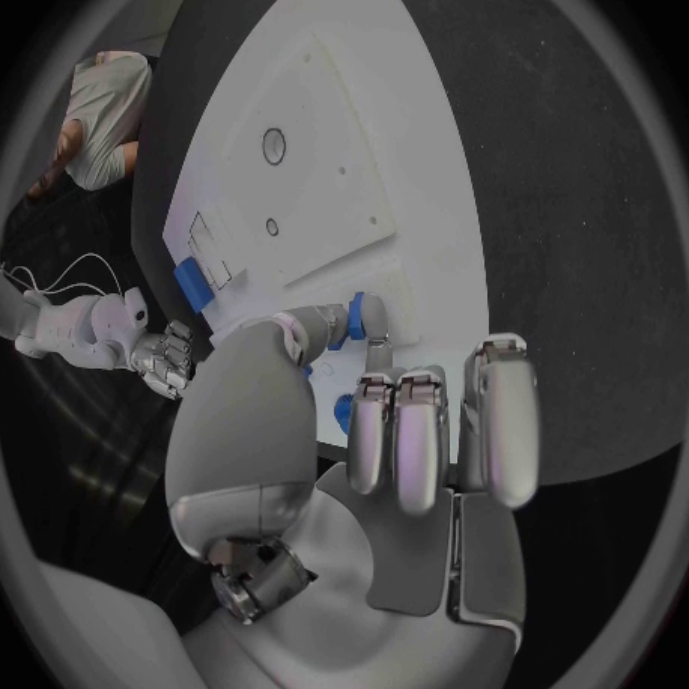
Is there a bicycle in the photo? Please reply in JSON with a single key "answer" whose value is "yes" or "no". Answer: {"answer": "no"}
Checking: how far is the spot at <403, 191> from my camera right now? Roughly is fine. Use a full sentence. Answer: Along the camera's viewing axis, the spot at <403, 191> is 4 inches out.
What's the range from the camera to the spot at <303, 229>? Roughly is fine. Use a full sentence. Answer: The depth of the spot at <303, 229> is 5 inches.
From the camera's viewpoint, is the board seen at <327, 154> closer in than the small blue peg seen at <352, 304>? Answer: Yes
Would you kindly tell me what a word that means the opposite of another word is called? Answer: It is called an antonym.
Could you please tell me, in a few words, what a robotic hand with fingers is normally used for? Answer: Gripping and handling objects.
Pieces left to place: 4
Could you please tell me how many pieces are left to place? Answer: 4 pieces
Tell me how far into the scene the spot at <421, 208> sits, measured from the camera. Roughly is fine. Use a full sentence. Answer: Looking through the camera, the spot at <421, 208> is about 4 inches away.
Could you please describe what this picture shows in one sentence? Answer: A grey robot hand is reaching over a white work surface with blue objects on it, while another robot arm and a seated person can be seen to the left.
